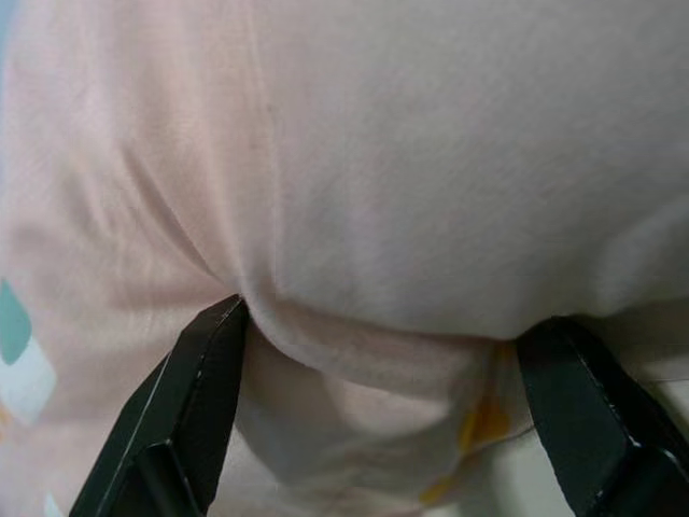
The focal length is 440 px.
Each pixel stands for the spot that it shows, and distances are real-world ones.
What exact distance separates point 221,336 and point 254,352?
14 mm

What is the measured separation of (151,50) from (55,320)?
0.258 ft

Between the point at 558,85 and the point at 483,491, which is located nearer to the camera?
the point at 558,85

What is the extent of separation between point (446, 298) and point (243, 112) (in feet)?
0.139

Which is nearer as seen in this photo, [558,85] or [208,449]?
[558,85]

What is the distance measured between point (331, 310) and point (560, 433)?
0.169 feet

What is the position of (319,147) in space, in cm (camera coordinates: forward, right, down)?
(6.0, -0.4, -1.5)

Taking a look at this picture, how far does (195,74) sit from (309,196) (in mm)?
29

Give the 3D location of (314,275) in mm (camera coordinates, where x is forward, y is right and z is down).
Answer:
(71, -5, 4)

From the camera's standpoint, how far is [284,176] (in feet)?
0.211

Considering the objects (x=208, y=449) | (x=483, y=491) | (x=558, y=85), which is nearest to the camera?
(x=558, y=85)

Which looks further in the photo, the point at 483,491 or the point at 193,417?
the point at 483,491

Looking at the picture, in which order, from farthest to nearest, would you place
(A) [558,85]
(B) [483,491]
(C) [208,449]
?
(B) [483,491] → (C) [208,449] → (A) [558,85]

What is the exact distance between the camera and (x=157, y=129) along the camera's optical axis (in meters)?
0.081

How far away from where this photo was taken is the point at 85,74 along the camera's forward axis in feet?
0.297

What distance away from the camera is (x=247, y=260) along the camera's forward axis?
7.5cm

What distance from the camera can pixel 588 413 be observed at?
0.076 meters

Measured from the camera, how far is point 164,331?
10.5cm

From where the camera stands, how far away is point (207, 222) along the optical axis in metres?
0.081

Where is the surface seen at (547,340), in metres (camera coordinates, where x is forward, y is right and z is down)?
(0.085, 0.039, 0.017)

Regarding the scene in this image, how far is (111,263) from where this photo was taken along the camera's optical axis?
0.101m

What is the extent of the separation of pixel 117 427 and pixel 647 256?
86 mm

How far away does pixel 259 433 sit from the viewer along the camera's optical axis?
0.346 feet
